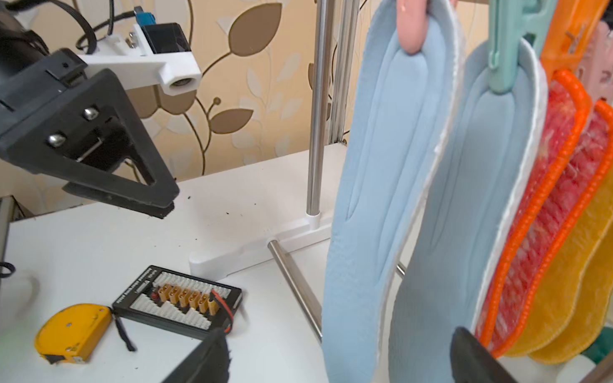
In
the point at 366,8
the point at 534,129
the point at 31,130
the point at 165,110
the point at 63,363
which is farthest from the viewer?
the point at 366,8

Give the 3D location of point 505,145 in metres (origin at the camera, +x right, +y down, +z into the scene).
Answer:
(0.084, -0.018, 0.108)

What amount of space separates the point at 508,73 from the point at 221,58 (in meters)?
0.638

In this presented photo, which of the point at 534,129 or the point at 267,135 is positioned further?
the point at 267,135

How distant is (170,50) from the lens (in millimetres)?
249

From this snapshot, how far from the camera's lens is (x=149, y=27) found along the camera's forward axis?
0.244 meters

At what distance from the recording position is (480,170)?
4.58 inches

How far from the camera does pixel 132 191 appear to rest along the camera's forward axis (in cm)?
19.5

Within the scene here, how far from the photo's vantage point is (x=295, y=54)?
28.37 inches

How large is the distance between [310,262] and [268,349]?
149 millimetres

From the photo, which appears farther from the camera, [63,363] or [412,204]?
[63,363]

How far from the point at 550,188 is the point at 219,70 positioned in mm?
661

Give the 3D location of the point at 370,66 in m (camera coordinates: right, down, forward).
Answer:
(0.031, -0.055, 0.128)

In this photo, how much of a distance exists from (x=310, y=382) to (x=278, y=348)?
0.056m

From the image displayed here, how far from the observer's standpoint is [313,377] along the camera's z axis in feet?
1.103

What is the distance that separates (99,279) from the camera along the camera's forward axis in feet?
1.454

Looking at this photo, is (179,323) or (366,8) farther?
(366,8)

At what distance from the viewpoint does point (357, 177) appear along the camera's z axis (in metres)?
0.137

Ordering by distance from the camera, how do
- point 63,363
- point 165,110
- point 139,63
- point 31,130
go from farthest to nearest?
point 165,110
point 63,363
point 139,63
point 31,130

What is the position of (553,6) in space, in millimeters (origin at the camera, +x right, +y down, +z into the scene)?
(98, -69, 100)

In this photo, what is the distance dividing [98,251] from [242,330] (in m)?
0.277

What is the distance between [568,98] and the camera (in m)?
0.113

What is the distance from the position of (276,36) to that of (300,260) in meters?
0.497
